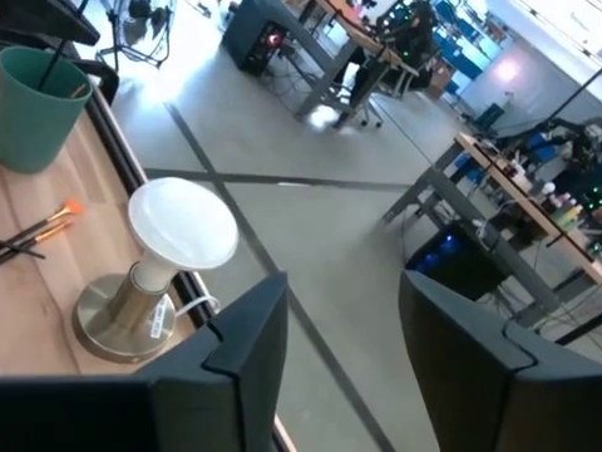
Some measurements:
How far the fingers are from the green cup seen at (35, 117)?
Measured from the fingertips, the green cup seen at (35, 117) is 0.450 metres away.

